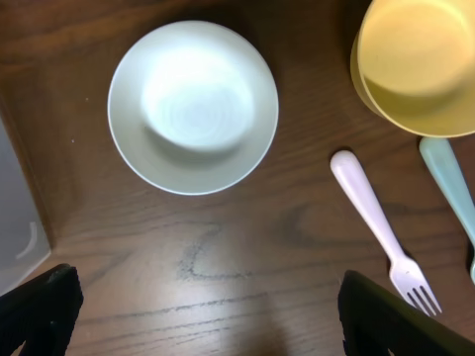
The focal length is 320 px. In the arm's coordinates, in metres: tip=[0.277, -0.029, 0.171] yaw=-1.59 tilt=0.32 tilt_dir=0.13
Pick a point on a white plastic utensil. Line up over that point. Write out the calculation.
White plastic utensil: pixel (411, 285)
Where the gripper would land: (216, 193)
Gap right in the picture ≈ 0.171 m
Gap up in the picture ≈ -0.078 m
Picture right, in the arm's axes = (cos(yaw), sin(yaw)) = (cos(-1.59), sin(-1.59)) = (-0.019, -1.000)
Picture up, in the arm's axes = (-sin(yaw), cos(yaw)) = (1.000, -0.019)
Move = gap right × picture right + gap up × picture up = 0.171 × (-0.019, -1.000) + (-0.078) × (1.000, -0.019) = (-0.081, -0.170) m
New position = tip + move = (0.277, -0.029) + (-0.081, -0.170) = (0.196, -0.199) m
Distance to move = √((-0.081)² + (-0.170)²) = 0.188 m
Already lined up (within 0.02 m)? 0.188 ≥ 0.02, so no
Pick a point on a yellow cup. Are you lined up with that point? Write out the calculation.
Yellow cup: pixel (437, 55)
Where the gripper would land: (216, 193)
Gap right in the picture ≈ 0.173 m
Gap up in the picture ≈ 0.113 m
Picture right, in the arm's axes = (cos(yaw), sin(yaw)) = (cos(-1.59), sin(-1.59)) = (-0.019, -1.000)
Picture up, in the arm's axes = (-sin(yaw), cos(yaw)) = (1.000, -0.019)
Move = gap right × picture right + gap up × picture up = 0.173 × (-0.019, -1.000) + 0.113 × (1.000, -0.019) = (0.110, -0.175) m
New position = tip + move = (0.277, -0.029) + (0.110, -0.175) = (0.387, -0.204) m
Distance to move = √(0.110² + (-0.175)²) = 0.207 m
Lined up (within 0.02 m)? 0.207 ≥ 0.02, so no
